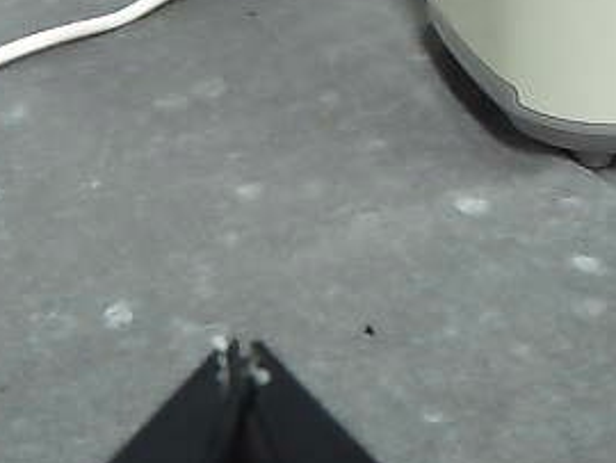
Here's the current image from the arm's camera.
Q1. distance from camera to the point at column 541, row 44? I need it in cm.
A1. about 34.1 centimetres

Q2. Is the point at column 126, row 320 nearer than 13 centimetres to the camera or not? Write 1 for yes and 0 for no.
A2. 0

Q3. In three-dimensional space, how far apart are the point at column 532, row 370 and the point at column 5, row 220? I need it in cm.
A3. about 19.6 centimetres

